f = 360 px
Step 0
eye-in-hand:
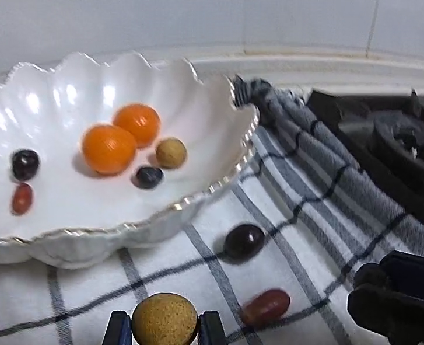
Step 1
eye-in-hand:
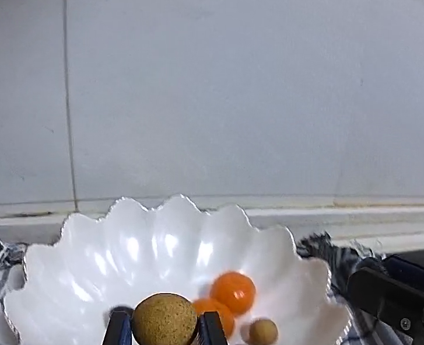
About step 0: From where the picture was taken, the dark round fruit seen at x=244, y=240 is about 23.6 centimeters away.
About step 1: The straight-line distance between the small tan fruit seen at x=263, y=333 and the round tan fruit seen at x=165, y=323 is 21.8 centimeters.
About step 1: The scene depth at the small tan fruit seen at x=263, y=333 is 29.5 centimeters.
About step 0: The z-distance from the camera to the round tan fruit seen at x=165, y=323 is 10.7 centimeters.
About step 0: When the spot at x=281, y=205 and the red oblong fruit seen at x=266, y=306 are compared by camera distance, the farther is the spot at x=281, y=205.
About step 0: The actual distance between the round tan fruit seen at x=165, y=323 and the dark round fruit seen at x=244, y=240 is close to 13.4 centimeters.
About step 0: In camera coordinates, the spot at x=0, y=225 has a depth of 23.1 centimeters.
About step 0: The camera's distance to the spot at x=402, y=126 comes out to 36.0 centimeters.
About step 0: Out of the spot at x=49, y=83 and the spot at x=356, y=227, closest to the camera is the spot at x=356, y=227.
